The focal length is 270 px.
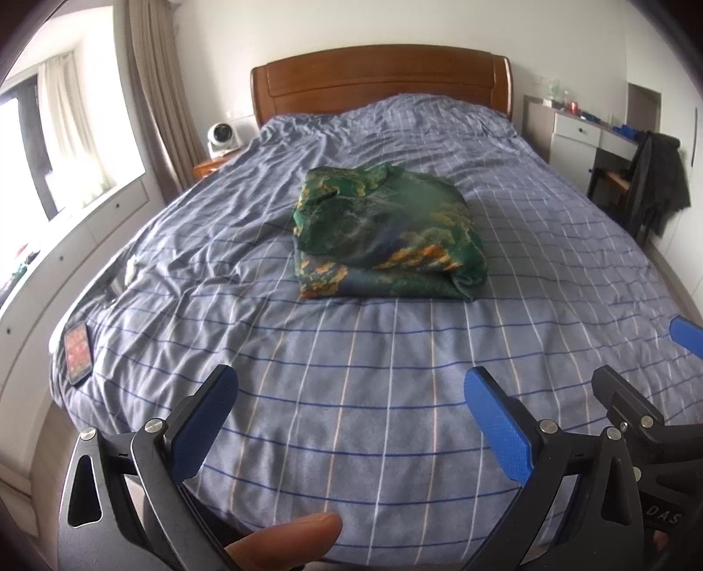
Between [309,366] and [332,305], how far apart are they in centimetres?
9.9

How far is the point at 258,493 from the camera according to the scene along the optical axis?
0.20m

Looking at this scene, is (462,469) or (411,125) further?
(411,125)

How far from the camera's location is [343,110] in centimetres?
151.7

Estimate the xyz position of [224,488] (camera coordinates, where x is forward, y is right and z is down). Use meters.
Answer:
(0.203, -0.130, 0.206)

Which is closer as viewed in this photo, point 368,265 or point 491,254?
point 368,265

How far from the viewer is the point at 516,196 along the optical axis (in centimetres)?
59.8

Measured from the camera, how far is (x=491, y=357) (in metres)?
0.28

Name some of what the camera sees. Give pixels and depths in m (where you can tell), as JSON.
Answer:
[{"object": "bed", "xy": [352, 417], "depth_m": 0.257}, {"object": "white fan", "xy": [220, 139], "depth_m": 1.739}, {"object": "wooden headboard", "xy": [382, 79], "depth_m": 1.354}, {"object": "phone", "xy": [78, 352]}]

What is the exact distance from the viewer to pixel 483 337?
300 millimetres

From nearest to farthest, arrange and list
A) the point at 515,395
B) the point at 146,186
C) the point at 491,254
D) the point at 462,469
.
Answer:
1. the point at 462,469
2. the point at 515,395
3. the point at 491,254
4. the point at 146,186

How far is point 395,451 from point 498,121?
5.153 ft

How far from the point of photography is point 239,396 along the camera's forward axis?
0.929ft

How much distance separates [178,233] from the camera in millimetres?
604

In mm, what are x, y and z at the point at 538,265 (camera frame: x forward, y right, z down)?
(375, 318, -41)

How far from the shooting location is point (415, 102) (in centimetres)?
122.3

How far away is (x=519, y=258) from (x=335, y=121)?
1437 mm

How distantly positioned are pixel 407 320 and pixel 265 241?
1.082 ft
